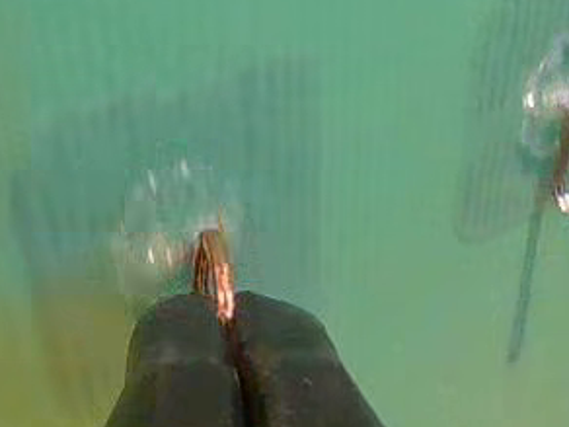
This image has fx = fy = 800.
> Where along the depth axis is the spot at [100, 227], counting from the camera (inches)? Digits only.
5.1
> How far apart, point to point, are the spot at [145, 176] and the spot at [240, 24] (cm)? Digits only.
2.9
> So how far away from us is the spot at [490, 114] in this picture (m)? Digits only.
0.169
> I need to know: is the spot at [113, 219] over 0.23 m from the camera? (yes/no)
no
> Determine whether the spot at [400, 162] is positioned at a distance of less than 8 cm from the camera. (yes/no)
no
